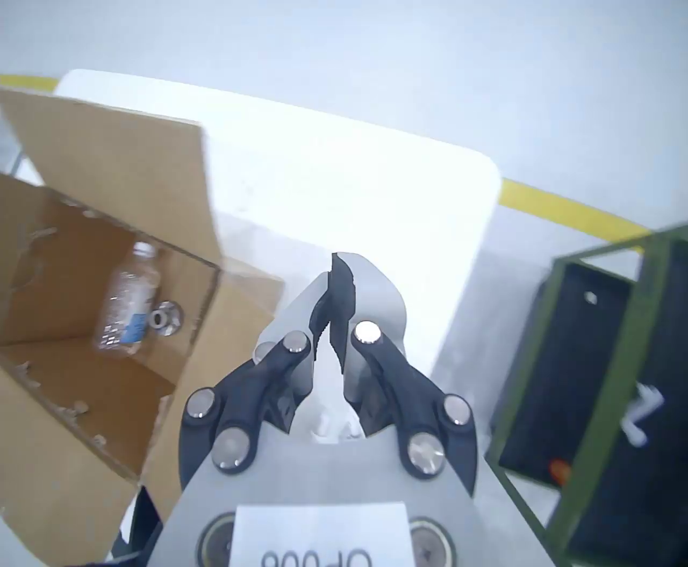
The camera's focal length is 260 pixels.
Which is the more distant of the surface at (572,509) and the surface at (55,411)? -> Measured from the camera, the farther of the surface at (572,509) and the surface at (55,411) is the surface at (572,509).
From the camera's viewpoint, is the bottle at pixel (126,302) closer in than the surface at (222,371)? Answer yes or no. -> No
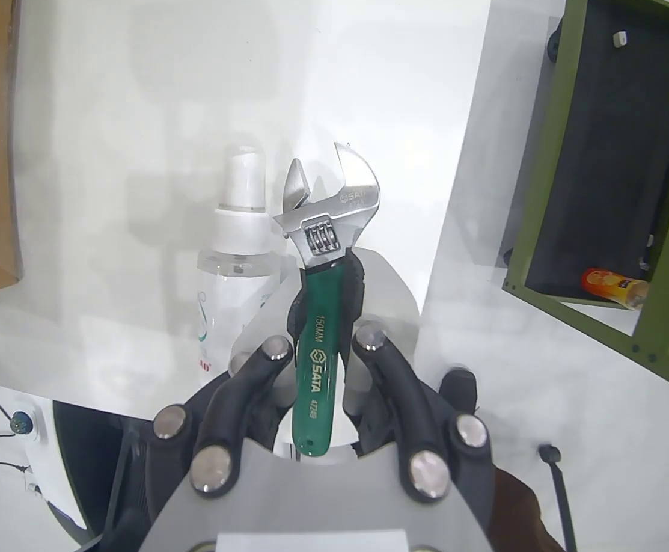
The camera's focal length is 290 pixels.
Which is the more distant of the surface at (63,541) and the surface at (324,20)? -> Measured from the camera, the farther of the surface at (63,541) and the surface at (324,20) is the surface at (63,541).
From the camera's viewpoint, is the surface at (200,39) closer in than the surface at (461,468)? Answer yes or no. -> No
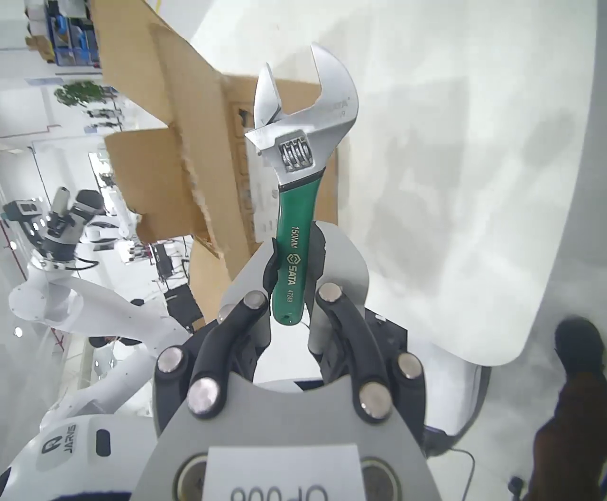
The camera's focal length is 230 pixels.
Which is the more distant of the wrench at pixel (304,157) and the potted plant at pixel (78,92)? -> Measured from the camera, the farther of the wrench at pixel (304,157) and the potted plant at pixel (78,92) is the potted plant.
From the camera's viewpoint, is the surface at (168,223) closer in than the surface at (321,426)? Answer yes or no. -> No
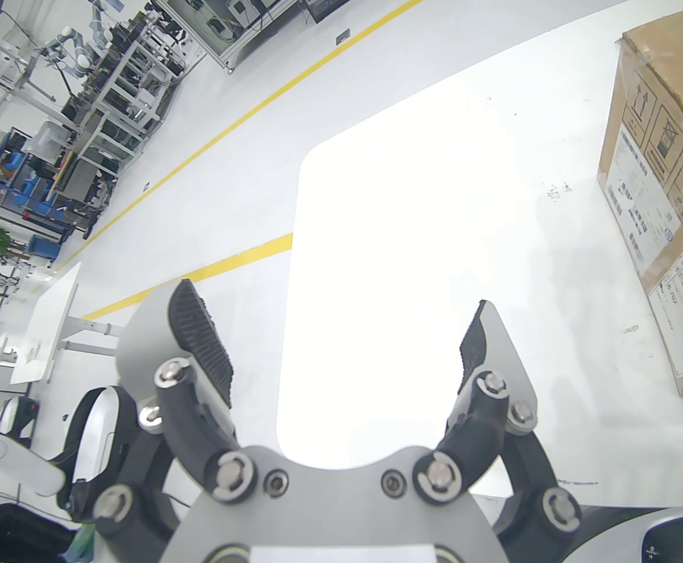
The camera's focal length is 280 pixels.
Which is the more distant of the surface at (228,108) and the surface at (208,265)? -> Measured from the camera, the farther of the surface at (228,108) and the surface at (208,265) is the surface at (228,108).
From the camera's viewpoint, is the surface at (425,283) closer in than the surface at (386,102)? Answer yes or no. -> Yes
